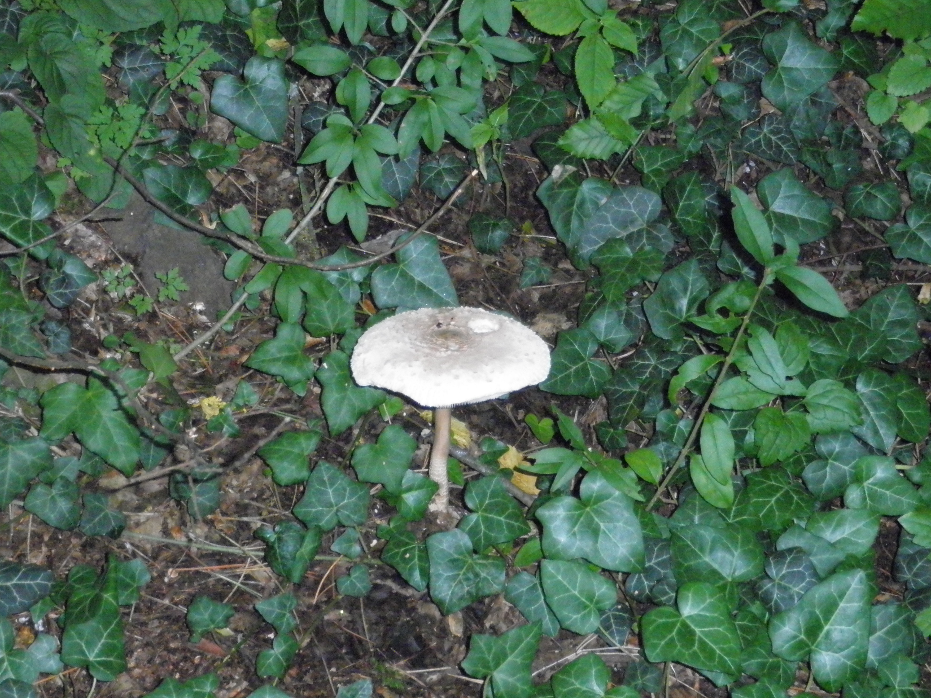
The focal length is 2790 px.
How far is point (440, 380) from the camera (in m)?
1.771
